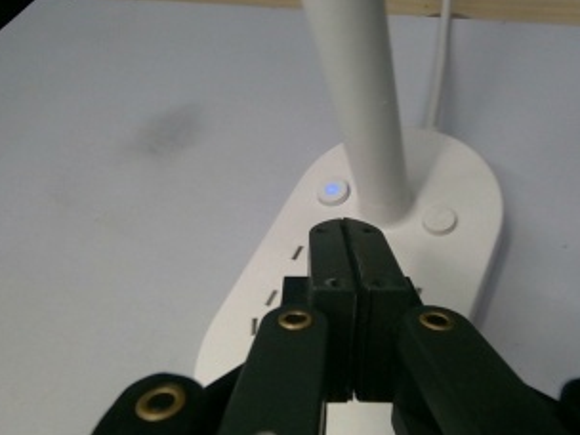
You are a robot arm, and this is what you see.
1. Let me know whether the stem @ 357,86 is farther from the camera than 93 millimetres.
Yes.
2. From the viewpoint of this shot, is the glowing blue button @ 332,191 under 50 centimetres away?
Yes.
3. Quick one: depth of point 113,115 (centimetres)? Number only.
35.8
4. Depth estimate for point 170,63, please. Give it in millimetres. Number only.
374
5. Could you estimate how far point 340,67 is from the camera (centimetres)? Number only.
12.1
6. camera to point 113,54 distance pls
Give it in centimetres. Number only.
42.1
